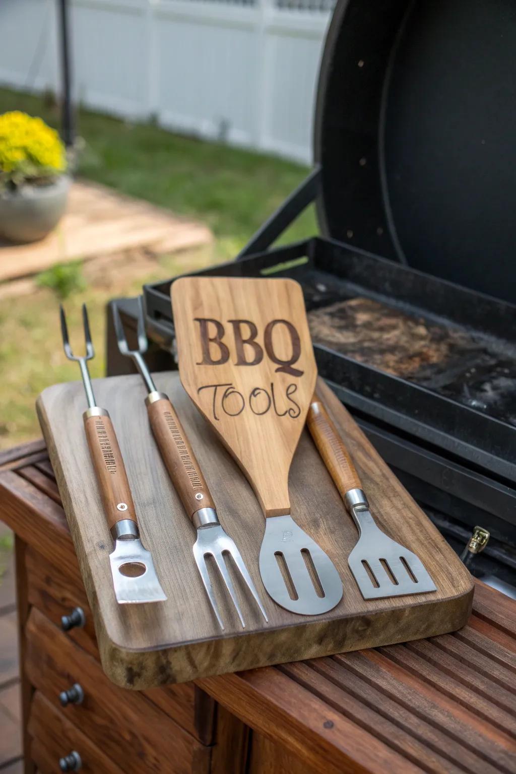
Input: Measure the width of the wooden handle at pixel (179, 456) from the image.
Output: 0.1 feet.
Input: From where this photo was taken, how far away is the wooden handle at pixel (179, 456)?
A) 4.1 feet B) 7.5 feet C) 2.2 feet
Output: A
